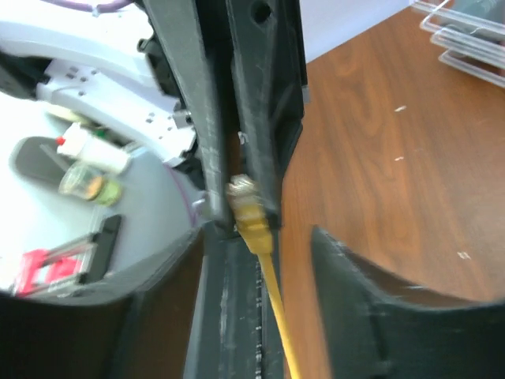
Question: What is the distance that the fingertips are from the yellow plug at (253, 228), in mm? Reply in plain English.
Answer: From the fingertips, the distance to the yellow plug at (253, 228) comes to 31 mm.

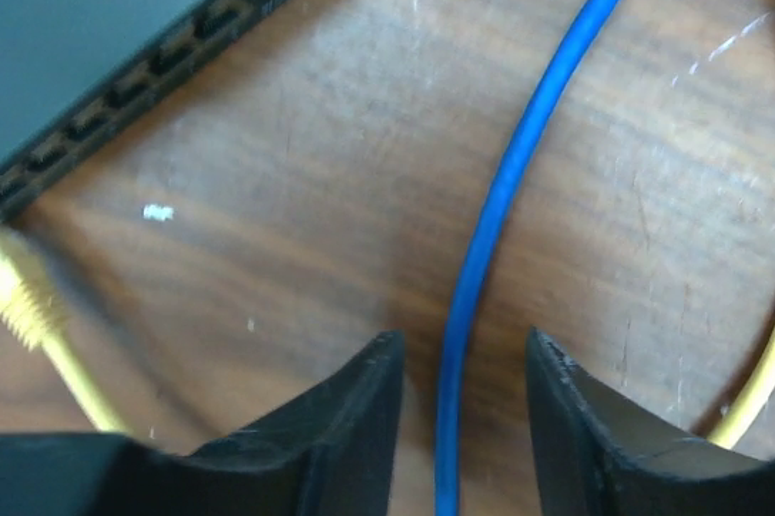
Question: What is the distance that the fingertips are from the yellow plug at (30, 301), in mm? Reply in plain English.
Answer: From the fingertips, the distance to the yellow plug at (30, 301) comes to 112 mm.

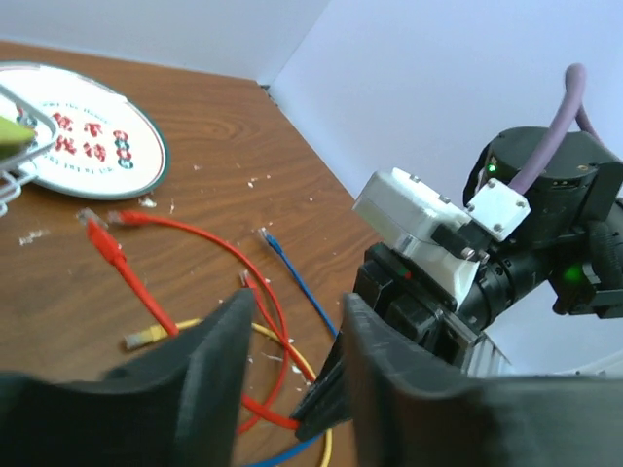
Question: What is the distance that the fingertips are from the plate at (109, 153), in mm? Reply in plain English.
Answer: From the fingertips, the distance to the plate at (109, 153) comes to 394 mm.

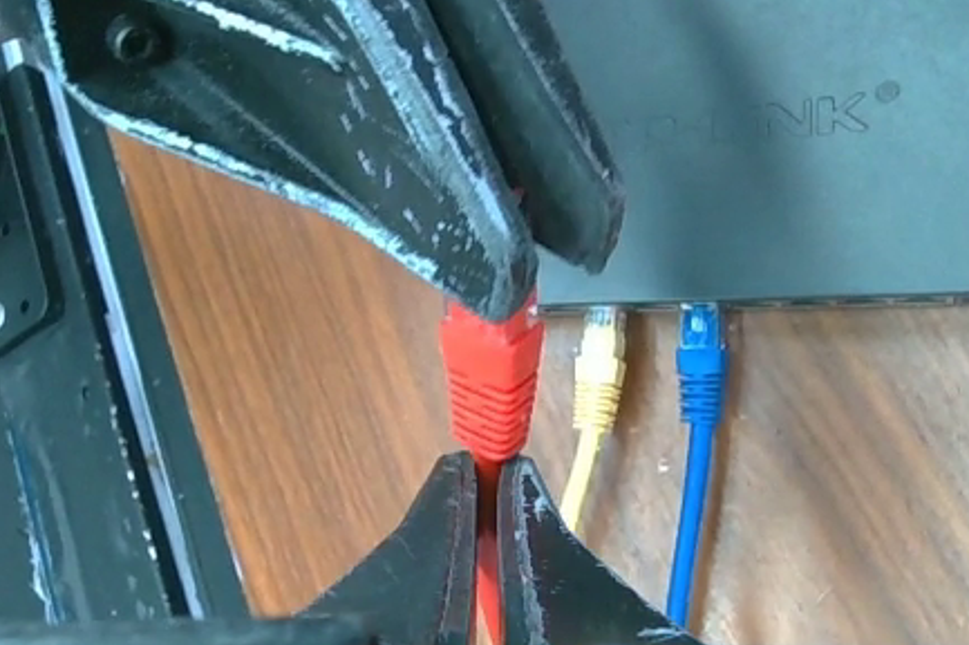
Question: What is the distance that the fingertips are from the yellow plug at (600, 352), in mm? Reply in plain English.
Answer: From the fingertips, the distance to the yellow plug at (600, 352) comes to 120 mm.

